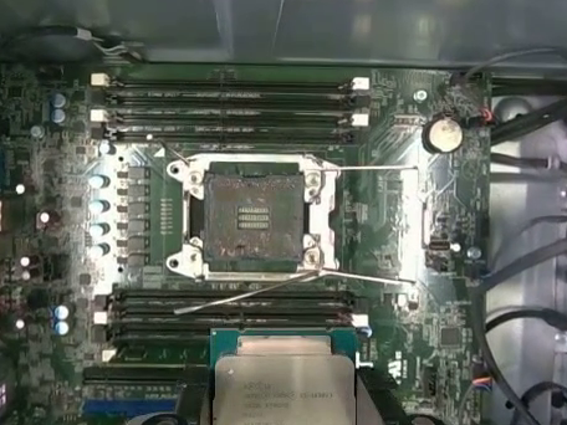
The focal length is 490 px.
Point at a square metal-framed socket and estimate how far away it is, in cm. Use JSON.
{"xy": [254, 219], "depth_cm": 29.4}
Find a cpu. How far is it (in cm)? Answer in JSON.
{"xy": [281, 409], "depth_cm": 15.1}
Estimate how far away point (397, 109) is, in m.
0.298
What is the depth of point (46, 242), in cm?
29.6
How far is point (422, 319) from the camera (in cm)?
30.1
